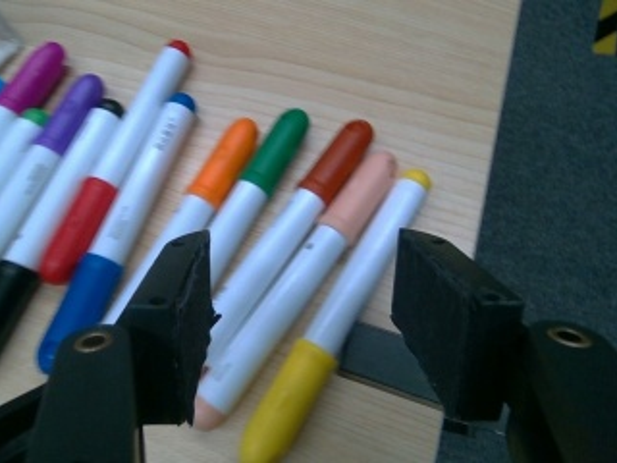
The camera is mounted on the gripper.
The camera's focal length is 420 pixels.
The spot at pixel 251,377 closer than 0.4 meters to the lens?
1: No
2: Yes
2
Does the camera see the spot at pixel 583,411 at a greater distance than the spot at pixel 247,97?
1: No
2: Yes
1
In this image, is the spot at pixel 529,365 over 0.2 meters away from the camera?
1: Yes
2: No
2
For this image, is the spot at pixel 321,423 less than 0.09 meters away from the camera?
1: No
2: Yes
1
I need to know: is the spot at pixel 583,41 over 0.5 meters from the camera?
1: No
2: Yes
2
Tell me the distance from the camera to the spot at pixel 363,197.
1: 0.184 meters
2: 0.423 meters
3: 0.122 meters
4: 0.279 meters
1
